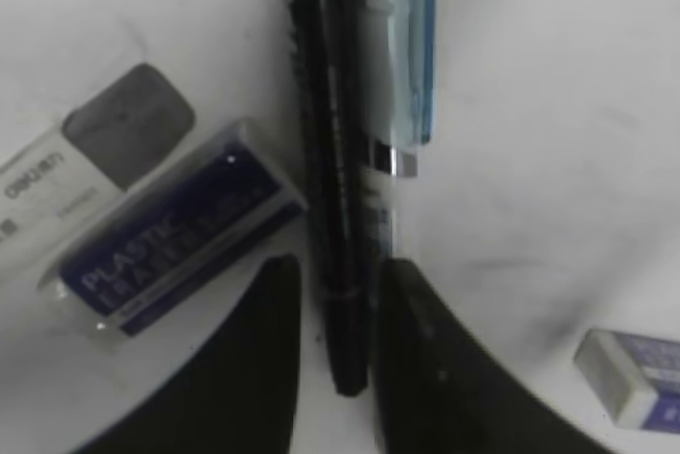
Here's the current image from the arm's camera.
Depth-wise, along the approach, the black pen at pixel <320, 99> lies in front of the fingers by 0.4 inches.
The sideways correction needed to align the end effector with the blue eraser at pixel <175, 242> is 1.2 inches left.
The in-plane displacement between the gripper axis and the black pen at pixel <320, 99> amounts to 0.1 inches left and 1.6 inches up.
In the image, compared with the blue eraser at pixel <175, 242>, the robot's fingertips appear lower.
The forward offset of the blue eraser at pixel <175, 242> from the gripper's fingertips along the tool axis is 0.3 inches.
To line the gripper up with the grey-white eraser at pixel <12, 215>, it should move 2.2 inches left and 0.8 inches up.
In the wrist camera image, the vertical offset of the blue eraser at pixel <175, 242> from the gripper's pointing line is 0.5 inches up.
